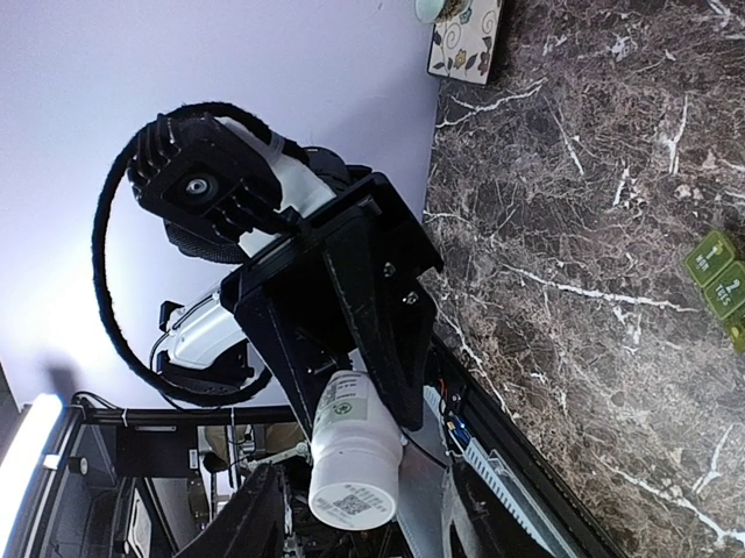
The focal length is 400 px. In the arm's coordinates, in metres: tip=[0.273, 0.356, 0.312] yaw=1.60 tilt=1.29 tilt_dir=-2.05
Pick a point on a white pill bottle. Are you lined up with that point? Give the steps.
White pill bottle: at (355, 446)
Where the gripper would land if lowered straight down: (368, 481)
Offset right in the image: about -0.014 m
Offset up in the image: about 0.005 m
Image right, in the arm's axes = (cos(yaw), sin(yaw)) = (cos(1.60), sin(1.60)) = (-0.029, 1.000)
Image up, in the arm's axes = (-sin(yaw), cos(yaw)) = (-1.000, -0.029)
Move = offset right * image right + offset up * image up = -0.014 * (-0.029, 1.000) + 0.005 * (-1.000, -0.029) = (-0.005, -0.014) m
Goal = tip + move = (0.273, 0.356) + (-0.005, -0.014) = (0.268, 0.342) m
Length of the move = sqrt((-0.005)^2 + (-0.014)^2) = 0.015 m
Lined up (within 0.02 m)? 0.015 < 0.02, so yes
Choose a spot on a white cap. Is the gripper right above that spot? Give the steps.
White cap: at (353, 496)
Where the gripper would land if lowered straight down: (368, 481)
Offset right in the image: about -0.005 m
Offset up in the image: about -0.007 m
Image right, in the arm's axes = (cos(yaw), sin(yaw)) = (cos(1.60), sin(1.60)) = (-0.029, 1.000)
Image up, in the arm's axes = (-sin(yaw), cos(yaw)) = (-1.000, -0.029)
Move = offset right * image right + offset up * image up = -0.005 * (-0.029, 1.000) + (-0.007) * (-1.000, -0.029) = (0.007, -0.005) m
Goal = tip + move = (0.273, 0.356) + (0.007, -0.005) = (0.280, 0.351) m
Length of the move = sqrt(0.007^2 + (-0.005)^2) = 0.009 m
Lined up (within 0.02 m)? 0.009 < 0.02, so yes
